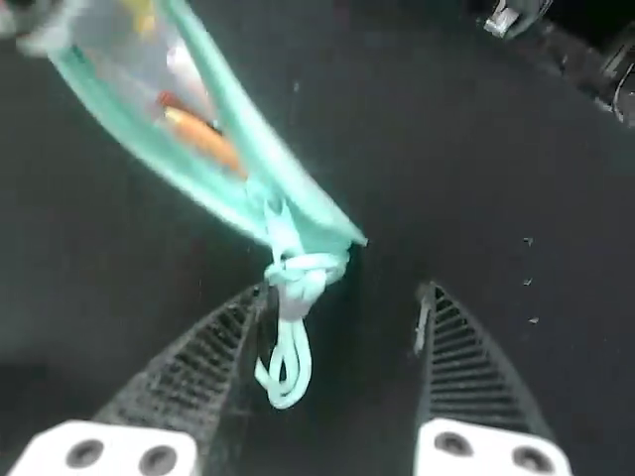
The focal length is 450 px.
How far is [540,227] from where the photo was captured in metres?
0.35

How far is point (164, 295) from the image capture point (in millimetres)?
292

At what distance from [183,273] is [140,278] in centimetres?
2.7

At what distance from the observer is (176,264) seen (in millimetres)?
300

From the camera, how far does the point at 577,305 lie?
0.33 m

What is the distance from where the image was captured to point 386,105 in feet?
1.23

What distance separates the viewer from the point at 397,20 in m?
0.41

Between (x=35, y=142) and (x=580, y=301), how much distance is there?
40.8 cm

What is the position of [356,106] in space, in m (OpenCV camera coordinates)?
(0.037, -0.104, 0.370)

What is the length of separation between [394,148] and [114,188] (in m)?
0.21

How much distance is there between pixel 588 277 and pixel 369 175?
0.589 feet

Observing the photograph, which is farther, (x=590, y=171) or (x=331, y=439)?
(x=590, y=171)

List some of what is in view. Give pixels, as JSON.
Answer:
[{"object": "teal zipper cord", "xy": [291, 343]}]

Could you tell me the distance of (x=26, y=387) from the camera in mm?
263

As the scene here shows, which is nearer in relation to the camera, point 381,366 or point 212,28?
point 381,366

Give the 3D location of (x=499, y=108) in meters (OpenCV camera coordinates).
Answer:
(0.161, -0.107, 0.388)

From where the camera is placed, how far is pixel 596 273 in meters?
0.34
